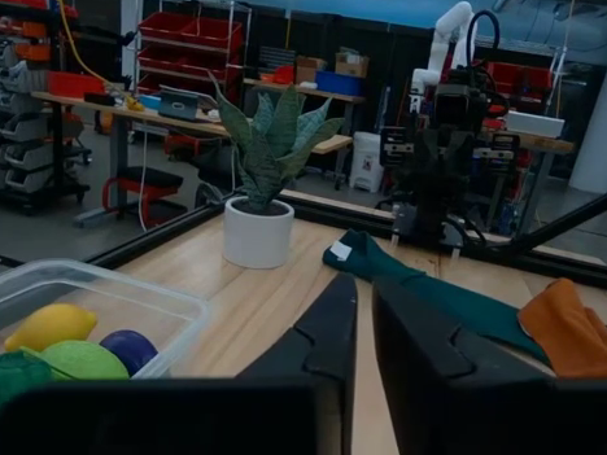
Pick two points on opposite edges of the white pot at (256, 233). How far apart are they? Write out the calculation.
Real size ≈ 8.9 cm
Opposite edges: (225, 230), (289, 237)
Size in pixels = √((289 − 225)² + (237 − 230)²) = 64 px
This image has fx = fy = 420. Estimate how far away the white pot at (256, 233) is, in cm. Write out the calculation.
Distance = focal length × real size ÷ size in pixels = 420 × 8.9 ÷ 64 = 58.4 cm
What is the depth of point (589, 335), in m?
0.447
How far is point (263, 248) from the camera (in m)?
0.570
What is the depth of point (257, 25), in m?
4.952
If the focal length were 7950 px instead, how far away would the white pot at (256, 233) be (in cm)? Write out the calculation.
Distance = focal length × real size ÷ size in pixels = 7950 × 8.9 ÷ 64 = 1105.5 cm
